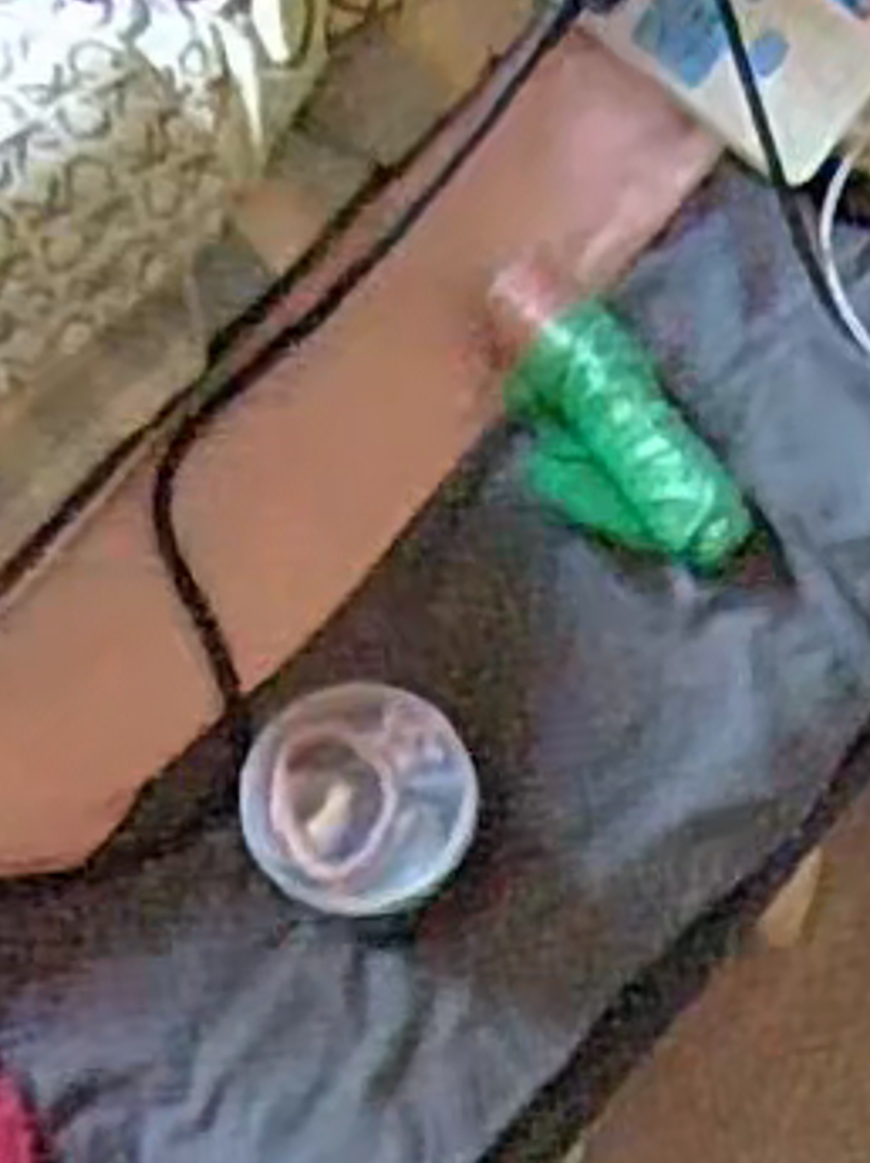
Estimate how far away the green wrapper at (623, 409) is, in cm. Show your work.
Opposite edges: (500, 278), (713, 575)
True size: about 14.3 cm
Size in the image = sqrt((713 - 500)^2 + (575 - 278)^2) = 365 px
Focal length: about 2000 px
Depth = focal length * true size / size in the image = 2000 * 14.3 / 365 = 78.4 cm
